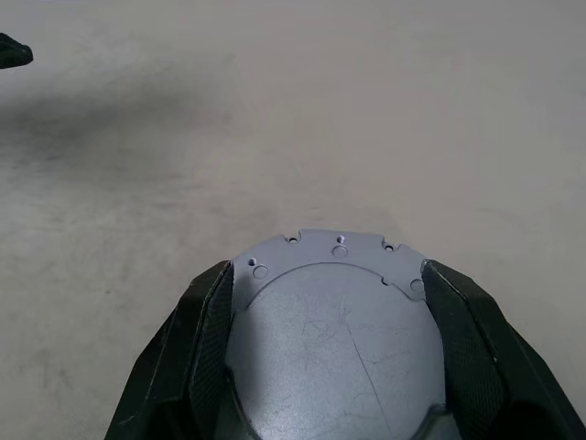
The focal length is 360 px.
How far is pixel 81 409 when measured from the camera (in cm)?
11.5

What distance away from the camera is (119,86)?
243 millimetres

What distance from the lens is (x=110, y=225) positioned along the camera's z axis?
0.539 ft

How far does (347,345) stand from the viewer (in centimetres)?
8.8

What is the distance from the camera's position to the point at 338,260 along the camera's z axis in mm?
105

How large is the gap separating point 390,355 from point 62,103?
0.246 metres

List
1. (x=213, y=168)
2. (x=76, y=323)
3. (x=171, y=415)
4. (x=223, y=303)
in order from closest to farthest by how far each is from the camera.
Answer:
(x=171, y=415) → (x=223, y=303) → (x=76, y=323) → (x=213, y=168)

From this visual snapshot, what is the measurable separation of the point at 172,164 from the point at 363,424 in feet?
0.502

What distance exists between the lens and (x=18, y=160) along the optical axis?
19.5cm

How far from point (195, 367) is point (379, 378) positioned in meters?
0.042

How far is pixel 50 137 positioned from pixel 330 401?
21.3 centimetres

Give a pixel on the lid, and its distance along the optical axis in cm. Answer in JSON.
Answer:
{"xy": [334, 340], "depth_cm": 9.0}

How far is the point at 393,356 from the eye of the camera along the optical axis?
0.282ft

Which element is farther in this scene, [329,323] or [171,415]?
[329,323]

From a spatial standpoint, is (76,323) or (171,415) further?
(76,323)

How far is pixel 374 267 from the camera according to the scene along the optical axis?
0.340ft

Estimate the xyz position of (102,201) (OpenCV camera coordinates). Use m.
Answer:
(-0.090, -0.009, 0.173)

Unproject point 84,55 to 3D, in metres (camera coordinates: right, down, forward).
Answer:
(-0.155, -0.126, 0.273)
